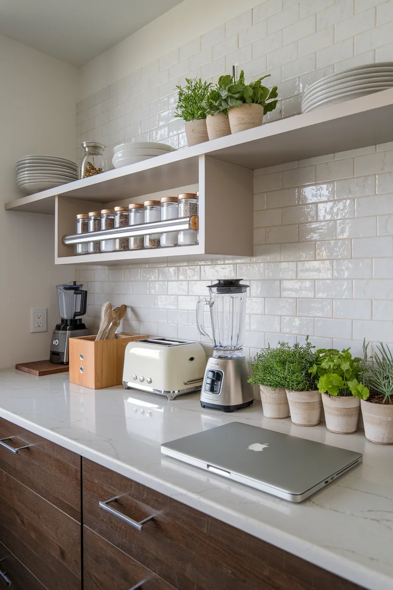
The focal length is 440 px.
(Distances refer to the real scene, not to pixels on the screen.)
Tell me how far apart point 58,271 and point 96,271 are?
10.4 inches

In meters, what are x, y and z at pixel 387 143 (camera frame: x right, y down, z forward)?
(0.60, -0.47, 1.39)

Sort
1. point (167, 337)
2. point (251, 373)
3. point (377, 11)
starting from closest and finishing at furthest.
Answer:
point (377, 11) → point (251, 373) → point (167, 337)

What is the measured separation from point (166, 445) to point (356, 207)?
0.96 meters

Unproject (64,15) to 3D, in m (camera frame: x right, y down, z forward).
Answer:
(-0.65, -1.38, 2.19)

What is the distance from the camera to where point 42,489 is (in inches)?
57.7

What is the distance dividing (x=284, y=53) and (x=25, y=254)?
5.55 feet

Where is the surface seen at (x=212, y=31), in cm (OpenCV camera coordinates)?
(7, -114, 193)

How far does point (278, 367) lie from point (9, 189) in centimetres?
184

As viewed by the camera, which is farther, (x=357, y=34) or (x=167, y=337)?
(x=167, y=337)

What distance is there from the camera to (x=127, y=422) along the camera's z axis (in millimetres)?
1451

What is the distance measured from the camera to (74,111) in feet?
8.96

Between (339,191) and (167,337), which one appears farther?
(167,337)

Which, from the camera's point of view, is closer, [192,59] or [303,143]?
[303,143]

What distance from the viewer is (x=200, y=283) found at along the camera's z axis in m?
1.99

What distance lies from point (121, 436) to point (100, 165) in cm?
138

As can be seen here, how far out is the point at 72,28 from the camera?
2.30 metres

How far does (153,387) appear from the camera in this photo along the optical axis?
1.75 meters

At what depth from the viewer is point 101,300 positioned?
8.33 feet

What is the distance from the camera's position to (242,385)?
1585 millimetres

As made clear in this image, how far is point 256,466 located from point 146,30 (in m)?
2.16

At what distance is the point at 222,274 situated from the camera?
1.89 metres

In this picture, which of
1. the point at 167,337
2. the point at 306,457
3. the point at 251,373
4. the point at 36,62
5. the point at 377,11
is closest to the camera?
the point at 306,457
